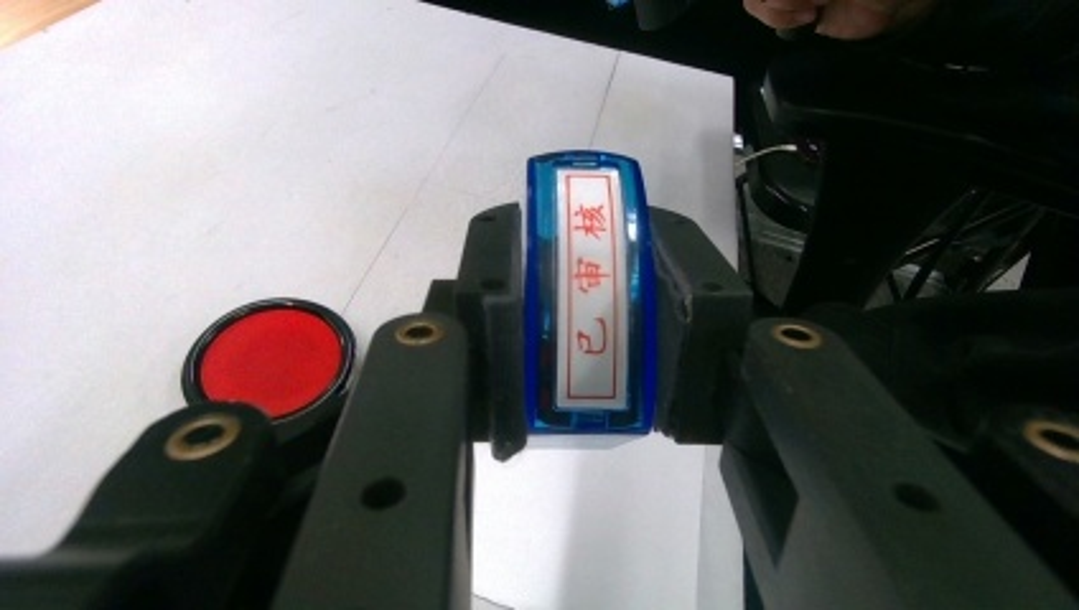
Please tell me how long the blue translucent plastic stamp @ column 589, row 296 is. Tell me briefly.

Approximately 43 mm.

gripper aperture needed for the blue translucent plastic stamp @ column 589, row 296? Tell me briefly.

19 mm, roughly.

